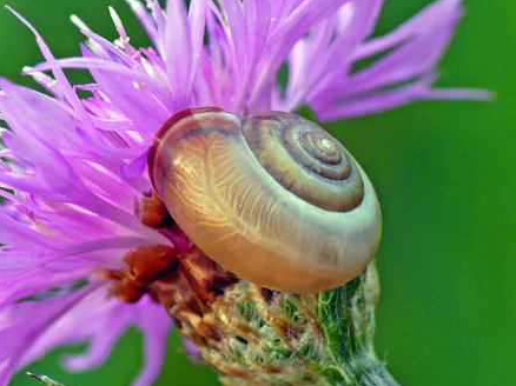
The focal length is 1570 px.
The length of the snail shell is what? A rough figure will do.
Around 13 millimeters
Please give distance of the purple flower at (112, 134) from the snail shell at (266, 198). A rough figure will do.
Around 12 millimeters
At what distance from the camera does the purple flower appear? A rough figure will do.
Around 89 millimeters
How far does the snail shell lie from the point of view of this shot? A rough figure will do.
Around 81 millimeters
